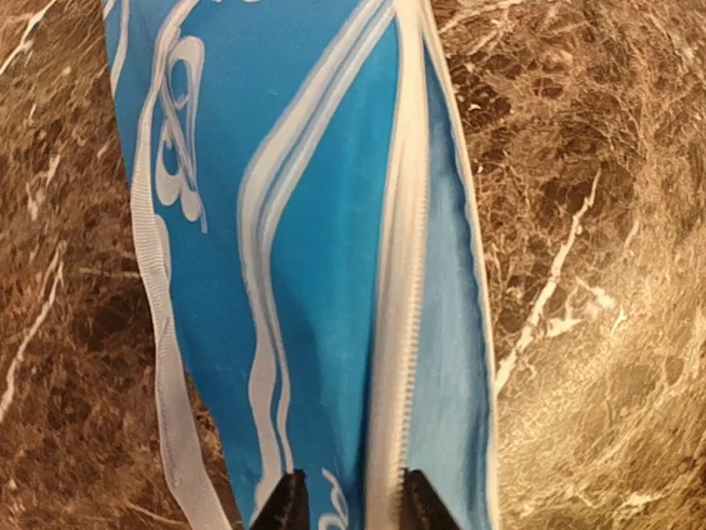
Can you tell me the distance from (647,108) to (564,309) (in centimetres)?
13.9

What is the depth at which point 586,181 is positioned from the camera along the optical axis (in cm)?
20.5

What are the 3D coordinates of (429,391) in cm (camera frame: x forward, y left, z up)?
(19.6, -3.6, -6.0)

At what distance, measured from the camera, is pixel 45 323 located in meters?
0.212

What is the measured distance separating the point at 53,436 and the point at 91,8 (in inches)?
11.66

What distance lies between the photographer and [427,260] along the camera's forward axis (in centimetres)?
20.4

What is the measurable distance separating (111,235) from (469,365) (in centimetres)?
20.3

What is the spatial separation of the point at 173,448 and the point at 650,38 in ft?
1.272

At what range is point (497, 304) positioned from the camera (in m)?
0.202

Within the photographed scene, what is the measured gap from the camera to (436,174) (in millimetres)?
208

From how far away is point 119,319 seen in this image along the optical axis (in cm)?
21.0

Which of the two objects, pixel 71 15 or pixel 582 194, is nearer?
pixel 582 194

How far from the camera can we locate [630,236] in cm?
20.1

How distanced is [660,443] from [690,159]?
170mm

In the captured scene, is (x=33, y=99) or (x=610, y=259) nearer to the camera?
(x=610, y=259)

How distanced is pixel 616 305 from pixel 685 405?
0.082 metres

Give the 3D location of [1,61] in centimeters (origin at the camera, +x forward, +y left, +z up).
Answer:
(23.5, 28.1, 16.3)

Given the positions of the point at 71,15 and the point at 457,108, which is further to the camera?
the point at 71,15

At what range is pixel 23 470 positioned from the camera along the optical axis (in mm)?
204

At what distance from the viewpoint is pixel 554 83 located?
0.693 ft

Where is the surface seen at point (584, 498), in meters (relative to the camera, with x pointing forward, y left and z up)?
(0.188, -0.127, -0.128)
